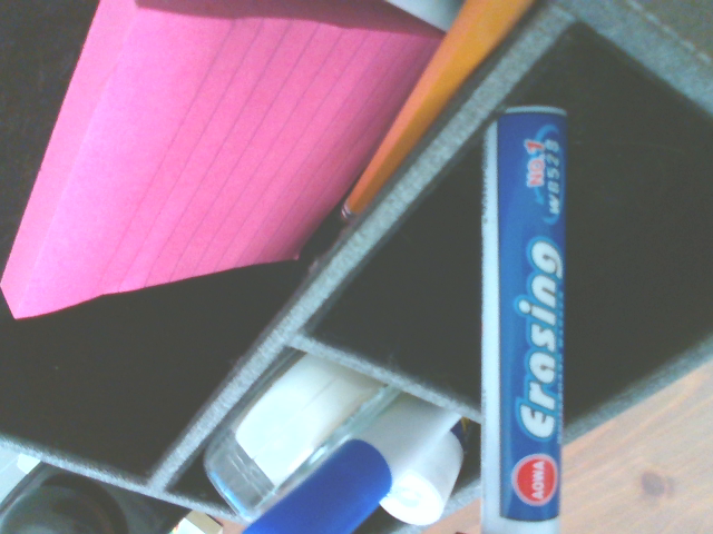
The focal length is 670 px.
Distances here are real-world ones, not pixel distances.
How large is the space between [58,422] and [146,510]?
0.081 metres

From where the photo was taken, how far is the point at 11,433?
184mm

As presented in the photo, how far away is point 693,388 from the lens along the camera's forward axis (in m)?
0.226

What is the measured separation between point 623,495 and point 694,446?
37 millimetres

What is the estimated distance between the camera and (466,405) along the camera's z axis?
153 millimetres

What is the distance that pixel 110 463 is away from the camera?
0.622 feet

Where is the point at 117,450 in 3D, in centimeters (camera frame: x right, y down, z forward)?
(-6.8, 5.4, 19.3)

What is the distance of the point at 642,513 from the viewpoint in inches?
10.22

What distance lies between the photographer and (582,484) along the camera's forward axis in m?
0.264

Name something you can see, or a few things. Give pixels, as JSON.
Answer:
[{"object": "marker", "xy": [525, 323]}]

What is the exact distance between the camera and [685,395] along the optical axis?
22.8 centimetres

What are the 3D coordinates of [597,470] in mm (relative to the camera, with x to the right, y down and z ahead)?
(90, 79, 258)

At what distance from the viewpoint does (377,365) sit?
151mm
